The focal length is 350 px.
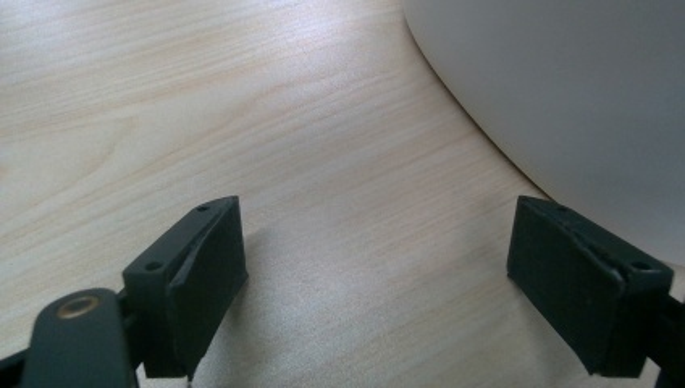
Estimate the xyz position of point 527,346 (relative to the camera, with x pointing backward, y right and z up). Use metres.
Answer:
(-0.098, 0.052, -0.043)

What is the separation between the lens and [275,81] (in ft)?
0.470

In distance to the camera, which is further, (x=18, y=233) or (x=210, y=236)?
(x=18, y=233)

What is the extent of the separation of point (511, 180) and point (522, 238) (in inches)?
1.66

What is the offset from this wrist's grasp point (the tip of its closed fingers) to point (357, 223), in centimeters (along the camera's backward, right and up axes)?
(-0.2, -0.5, -0.2)

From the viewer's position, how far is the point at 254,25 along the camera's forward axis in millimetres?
160

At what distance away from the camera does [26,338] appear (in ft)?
0.310

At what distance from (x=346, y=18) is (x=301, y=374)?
0.488 feet

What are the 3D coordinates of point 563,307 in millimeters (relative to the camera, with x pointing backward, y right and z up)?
(-74, 47, -24)

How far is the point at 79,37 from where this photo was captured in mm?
154

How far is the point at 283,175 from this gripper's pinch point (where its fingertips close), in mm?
35

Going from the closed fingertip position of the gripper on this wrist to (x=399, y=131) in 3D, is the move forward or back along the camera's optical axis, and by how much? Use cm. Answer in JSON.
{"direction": "forward", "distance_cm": 1.9}

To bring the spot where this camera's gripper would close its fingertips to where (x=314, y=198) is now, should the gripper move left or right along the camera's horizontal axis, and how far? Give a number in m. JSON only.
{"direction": "left", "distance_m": 0.019}

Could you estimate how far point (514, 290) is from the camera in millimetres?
106

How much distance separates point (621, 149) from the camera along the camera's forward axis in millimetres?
95

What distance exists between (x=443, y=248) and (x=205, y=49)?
0.128m

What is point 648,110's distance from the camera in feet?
0.280

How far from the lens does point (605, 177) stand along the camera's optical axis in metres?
0.103

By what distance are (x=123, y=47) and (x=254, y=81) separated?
0.063m

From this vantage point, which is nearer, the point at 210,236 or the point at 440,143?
the point at 210,236

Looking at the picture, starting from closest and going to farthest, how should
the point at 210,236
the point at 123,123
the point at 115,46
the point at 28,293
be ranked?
1. the point at 210,236
2. the point at 28,293
3. the point at 123,123
4. the point at 115,46

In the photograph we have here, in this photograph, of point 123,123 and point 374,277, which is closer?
point 374,277

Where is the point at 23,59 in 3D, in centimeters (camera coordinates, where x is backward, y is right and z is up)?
(-14.7, -13.5, 5.7)

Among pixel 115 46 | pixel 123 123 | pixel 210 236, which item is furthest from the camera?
pixel 115 46

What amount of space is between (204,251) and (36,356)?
2.9 cm

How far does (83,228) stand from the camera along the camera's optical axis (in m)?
0.112
